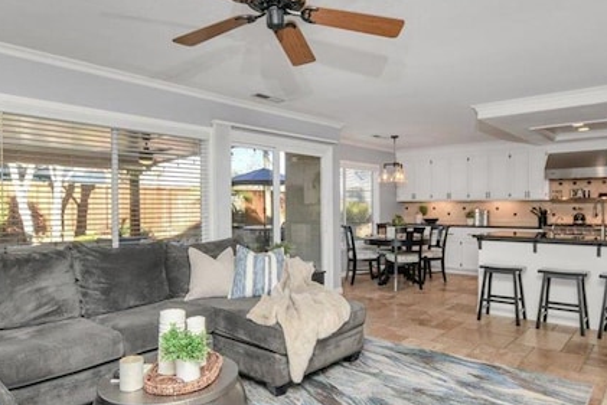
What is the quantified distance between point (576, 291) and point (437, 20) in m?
3.45

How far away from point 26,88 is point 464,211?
778 cm

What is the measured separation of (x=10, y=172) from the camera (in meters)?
3.75

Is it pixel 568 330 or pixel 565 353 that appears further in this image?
pixel 568 330

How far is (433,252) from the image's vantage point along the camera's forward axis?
7.37 metres

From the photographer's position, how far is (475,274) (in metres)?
8.15

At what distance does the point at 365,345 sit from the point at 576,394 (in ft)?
5.80

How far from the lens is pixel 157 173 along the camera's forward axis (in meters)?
4.62

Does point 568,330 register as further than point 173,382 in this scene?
Yes

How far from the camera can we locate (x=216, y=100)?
506 cm

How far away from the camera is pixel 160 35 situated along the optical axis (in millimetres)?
3366

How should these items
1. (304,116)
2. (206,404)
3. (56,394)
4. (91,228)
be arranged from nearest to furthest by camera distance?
(206,404) < (56,394) < (91,228) < (304,116)

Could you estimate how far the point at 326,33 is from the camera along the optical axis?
3234 mm

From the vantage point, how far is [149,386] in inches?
85.5

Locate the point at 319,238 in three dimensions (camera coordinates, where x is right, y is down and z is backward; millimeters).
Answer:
(247, 521, -6353)

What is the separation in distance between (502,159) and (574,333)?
4545 millimetres

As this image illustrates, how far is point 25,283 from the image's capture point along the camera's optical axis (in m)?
3.25

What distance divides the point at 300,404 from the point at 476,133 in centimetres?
578

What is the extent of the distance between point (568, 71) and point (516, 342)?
2595 millimetres

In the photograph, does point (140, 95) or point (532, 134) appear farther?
point (532, 134)

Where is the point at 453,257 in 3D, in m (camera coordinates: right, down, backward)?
(3.00, 1.09, -8.54)

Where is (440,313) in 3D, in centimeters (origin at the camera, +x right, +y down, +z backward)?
(169, 137, -528)

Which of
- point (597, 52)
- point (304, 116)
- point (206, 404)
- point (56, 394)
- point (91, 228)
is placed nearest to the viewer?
point (206, 404)
